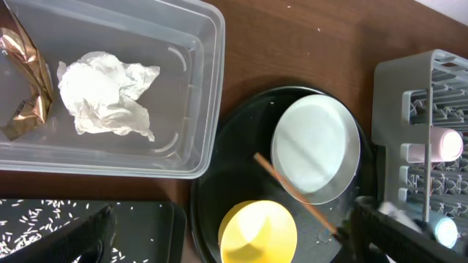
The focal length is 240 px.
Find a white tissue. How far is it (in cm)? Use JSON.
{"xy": [106, 96], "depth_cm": 27.1}
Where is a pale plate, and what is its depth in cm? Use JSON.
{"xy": [314, 147], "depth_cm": 42.4}
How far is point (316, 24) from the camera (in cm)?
44.0
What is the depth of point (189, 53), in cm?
34.4
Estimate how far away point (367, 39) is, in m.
0.490
